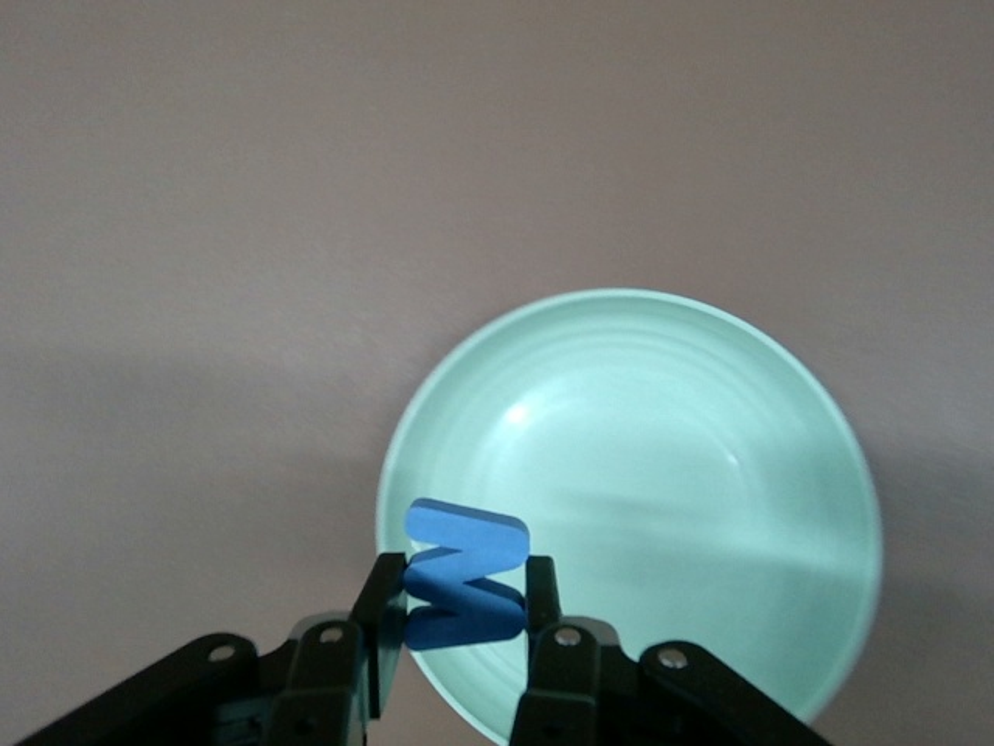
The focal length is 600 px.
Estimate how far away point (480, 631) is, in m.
0.145
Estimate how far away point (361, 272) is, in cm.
29.3
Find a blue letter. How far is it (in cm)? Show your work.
Location: (463, 575)
Endpoints: (463, 645), (466, 507)
Size in pixels = √((466 - 463)² + (645 - 507)²) = 138 px
Physical size ≈ 3.4 cm
Distance from the camera = focal length · physical size / size in pixels = 600 · 3.4 / 138 = 14.8 cm
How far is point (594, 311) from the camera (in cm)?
25.5
